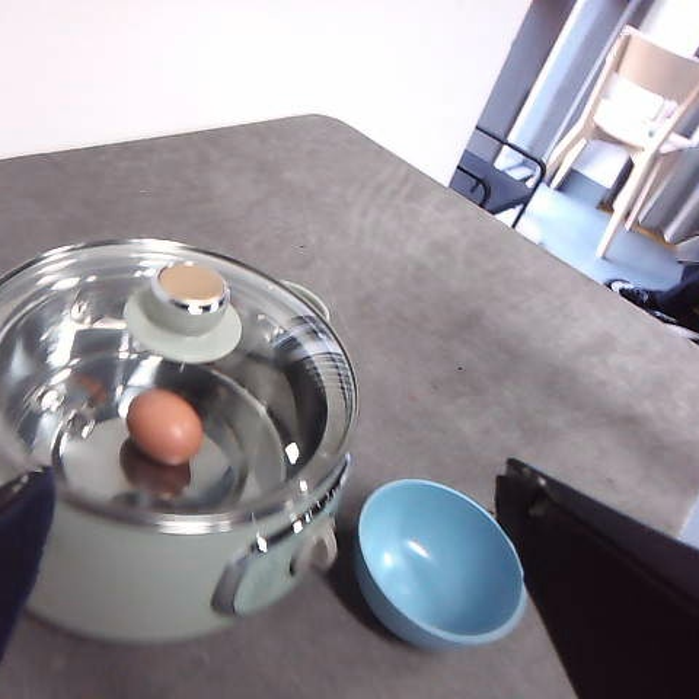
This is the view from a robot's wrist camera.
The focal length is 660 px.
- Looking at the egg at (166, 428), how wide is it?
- 0.060 meters
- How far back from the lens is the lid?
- 0.446 meters
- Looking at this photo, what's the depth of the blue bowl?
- 0.483 meters
